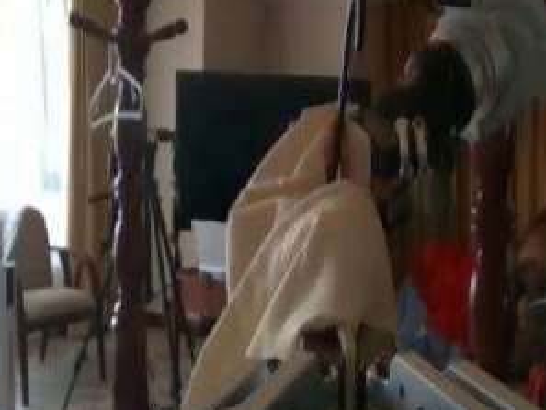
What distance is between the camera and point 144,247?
152.9 centimetres

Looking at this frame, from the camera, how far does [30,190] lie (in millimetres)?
4815

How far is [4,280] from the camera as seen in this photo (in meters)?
3.527

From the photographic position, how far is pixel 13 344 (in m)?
3.635

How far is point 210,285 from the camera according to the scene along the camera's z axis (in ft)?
12.509

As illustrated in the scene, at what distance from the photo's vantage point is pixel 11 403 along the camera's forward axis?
3.473 m

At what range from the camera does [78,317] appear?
417.8 centimetres
